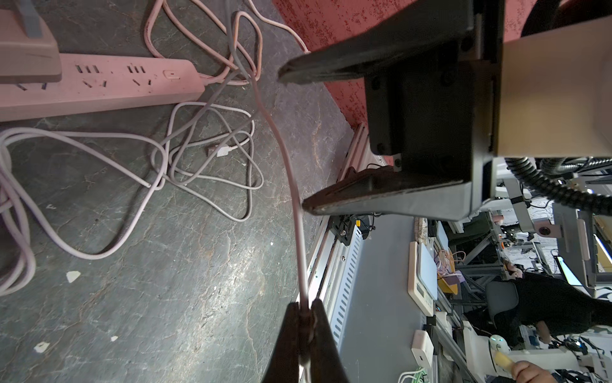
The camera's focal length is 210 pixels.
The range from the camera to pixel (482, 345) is 78 cm.
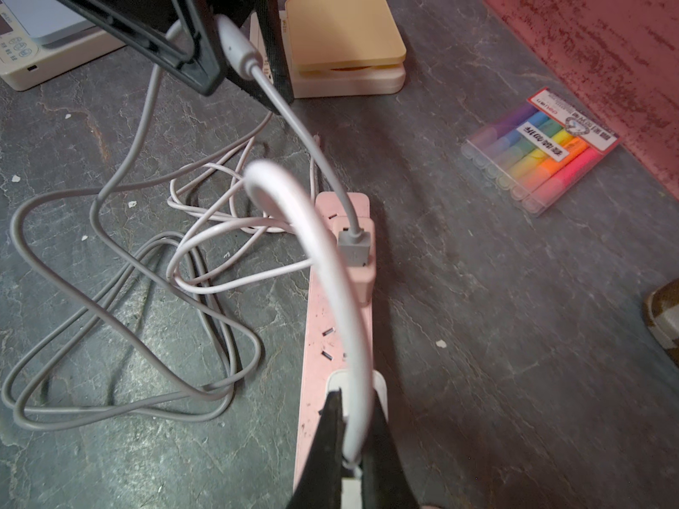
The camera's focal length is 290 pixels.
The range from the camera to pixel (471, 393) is 20 cm.
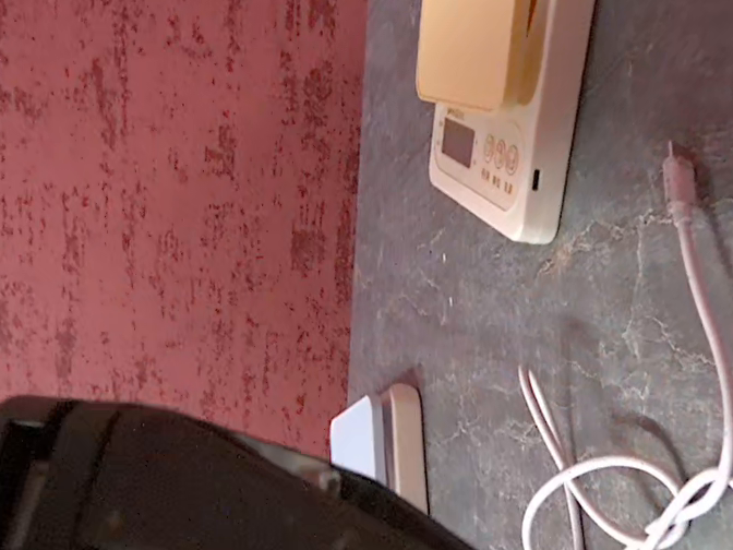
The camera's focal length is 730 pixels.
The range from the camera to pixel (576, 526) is 30 cm.
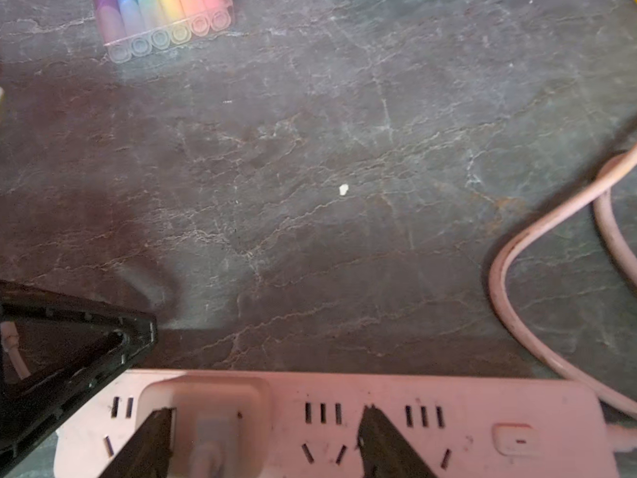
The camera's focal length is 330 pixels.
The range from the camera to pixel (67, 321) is 11 cm.
